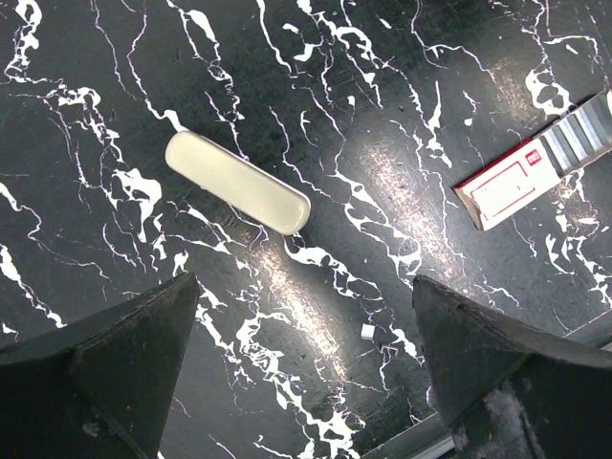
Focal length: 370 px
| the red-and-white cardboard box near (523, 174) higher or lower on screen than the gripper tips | higher |
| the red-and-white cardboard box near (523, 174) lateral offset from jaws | 16.3 cm to the right |
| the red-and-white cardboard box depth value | 27.6 cm |
